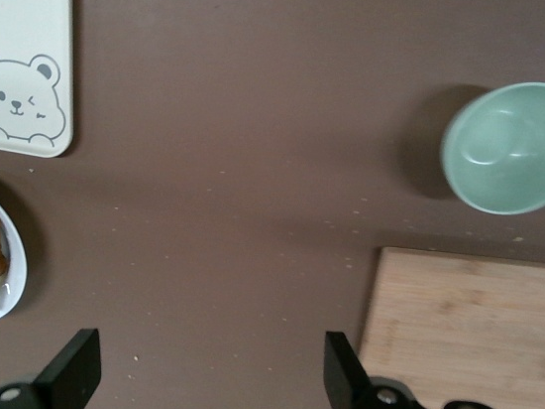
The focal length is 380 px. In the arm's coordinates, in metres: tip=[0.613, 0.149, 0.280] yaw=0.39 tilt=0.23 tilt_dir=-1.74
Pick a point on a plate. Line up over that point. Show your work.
Plate: at (11, 284)
Going straight down, the gripper lands at: (259, 177)
Gap right in the image ≈ -0.317 m
Gap up in the image ≈ -0.141 m
Image right, in the arm's axes = (cos(yaw), sin(yaw)) = (cos(0.39), sin(0.39)) = (0.925, 0.380)
Image up, in the arm's axes = (-sin(yaw), cos(yaw)) = (-0.380, 0.925)
Move = gap right × image right + gap up × image up = -0.317 × (0.925, 0.380) + (-0.141) × (-0.380, 0.925) = (-0.240, -0.251) m
Target = tip + move = (0.613, 0.149) + (-0.240, -0.251) = (0.373, -0.102) m
Length of the move = √((-0.240)² + (-0.251)²) = 0.347 m
Lined up before the move (within 0.02 m)? 0.347 ≥ 0.02, so no
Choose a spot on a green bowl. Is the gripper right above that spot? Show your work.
Green bowl: at (499, 142)
Going straight down, the gripper lands at: (259, 177)
Gap right in the image ≈ 0.239 m
Gap up in the image ≈ 0.045 m
Image right, in the arm's axes = (cos(yaw), sin(yaw)) = (cos(0.39), sin(0.39)) = (0.925, 0.380)
Image up, in the arm's axes = (-sin(yaw), cos(yaw)) = (-0.380, 0.925)
Move = gap right × image right + gap up × image up = 0.239 × (0.925, 0.380) + 0.045 × (-0.380, 0.925) = (0.204, 0.132) m
Target = tip + move = (0.613, 0.149) + (0.204, 0.132) = (0.817, 0.281) m
Length of the move = √(0.204² + 0.132²) = 0.243 m
Lined up (within 0.02 m)? 0.243 ≥ 0.02, so no
